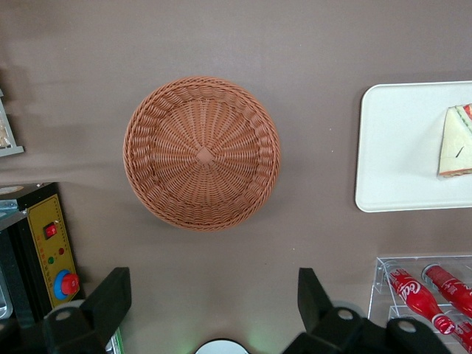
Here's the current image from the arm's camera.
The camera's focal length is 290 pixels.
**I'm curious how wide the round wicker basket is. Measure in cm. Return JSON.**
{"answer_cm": 28.9}

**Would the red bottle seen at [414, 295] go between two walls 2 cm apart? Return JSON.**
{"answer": false}

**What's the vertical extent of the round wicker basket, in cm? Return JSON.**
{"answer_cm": 5.7}

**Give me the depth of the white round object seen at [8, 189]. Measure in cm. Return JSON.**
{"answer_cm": 55.3}

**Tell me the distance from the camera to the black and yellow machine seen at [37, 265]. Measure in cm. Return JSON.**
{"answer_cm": 51.8}

